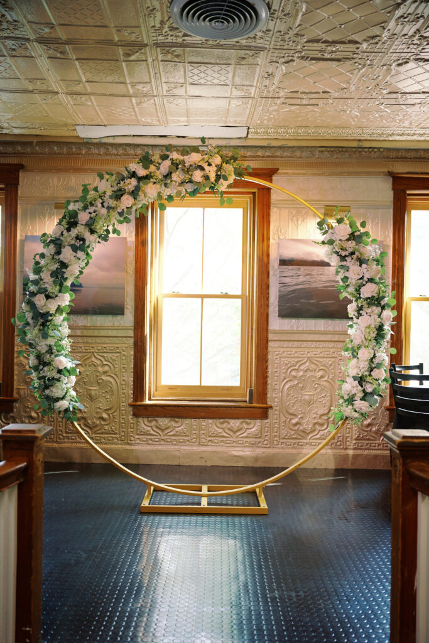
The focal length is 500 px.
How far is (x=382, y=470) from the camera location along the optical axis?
16.6 feet

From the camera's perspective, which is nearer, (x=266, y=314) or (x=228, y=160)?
(x=228, y=160)

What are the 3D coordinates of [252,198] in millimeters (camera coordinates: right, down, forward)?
(401, -1291, 5262)

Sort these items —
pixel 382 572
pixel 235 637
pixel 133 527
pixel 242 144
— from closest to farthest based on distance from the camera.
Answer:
pixel 235 637, pixel 382 572, pixel 133 527, pixel 242 144

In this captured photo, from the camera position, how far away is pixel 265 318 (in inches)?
201

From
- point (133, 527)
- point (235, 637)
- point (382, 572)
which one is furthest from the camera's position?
point (133, 527)

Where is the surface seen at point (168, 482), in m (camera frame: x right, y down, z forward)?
(-0.41, 1.43, 4.47)

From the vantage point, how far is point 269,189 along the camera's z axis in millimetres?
5094

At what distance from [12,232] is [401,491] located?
452 centimetres

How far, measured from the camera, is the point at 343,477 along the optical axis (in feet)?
15.7

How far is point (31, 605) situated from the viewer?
2.06 metres

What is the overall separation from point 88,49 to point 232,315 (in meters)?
2.90

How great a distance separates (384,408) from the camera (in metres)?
5.11

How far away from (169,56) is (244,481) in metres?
3.46

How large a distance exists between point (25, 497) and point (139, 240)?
343cm

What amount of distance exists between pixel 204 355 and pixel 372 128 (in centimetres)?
271

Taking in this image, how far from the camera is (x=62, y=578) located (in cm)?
285

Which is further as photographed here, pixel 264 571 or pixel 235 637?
pixel 264 571

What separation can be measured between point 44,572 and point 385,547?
2163 millimetres

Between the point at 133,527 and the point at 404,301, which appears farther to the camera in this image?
the point at 404,301

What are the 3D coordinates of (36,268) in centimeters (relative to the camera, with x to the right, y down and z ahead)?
(-129, -39, 366)

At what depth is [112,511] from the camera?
3865mm

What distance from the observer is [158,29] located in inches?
113
